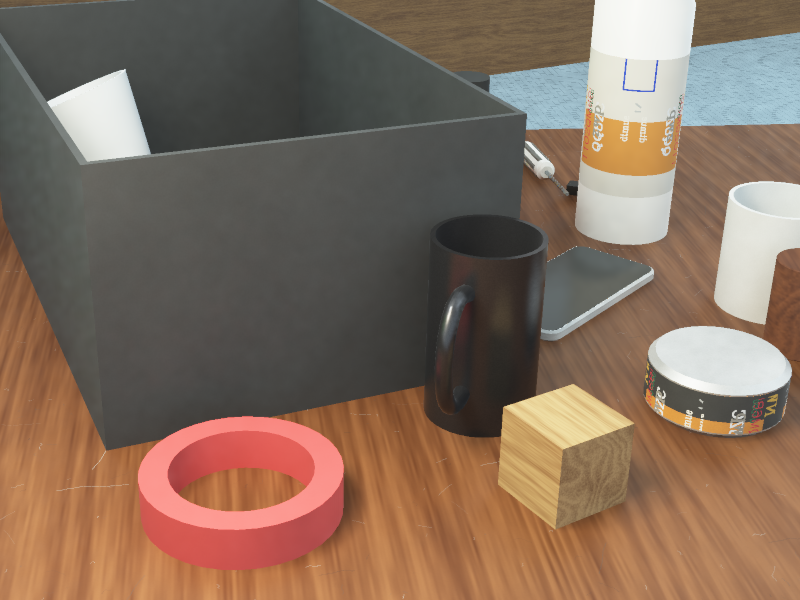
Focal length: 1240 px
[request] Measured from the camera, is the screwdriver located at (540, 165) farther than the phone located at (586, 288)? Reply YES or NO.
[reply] YES
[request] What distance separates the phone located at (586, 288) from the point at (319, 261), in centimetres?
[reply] approximately 26.0 cm
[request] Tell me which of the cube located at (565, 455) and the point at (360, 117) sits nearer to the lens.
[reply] the cube located at (565, 455)
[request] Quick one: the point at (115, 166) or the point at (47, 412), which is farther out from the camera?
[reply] the point at (47, 412)
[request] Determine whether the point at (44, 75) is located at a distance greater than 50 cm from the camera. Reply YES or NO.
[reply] YES
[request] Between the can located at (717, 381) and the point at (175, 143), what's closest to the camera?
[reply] the can located at (717, 381)
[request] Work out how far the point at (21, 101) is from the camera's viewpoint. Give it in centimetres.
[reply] approximately 79.4 cm
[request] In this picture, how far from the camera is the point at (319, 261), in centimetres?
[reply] approximately 70.9 cm
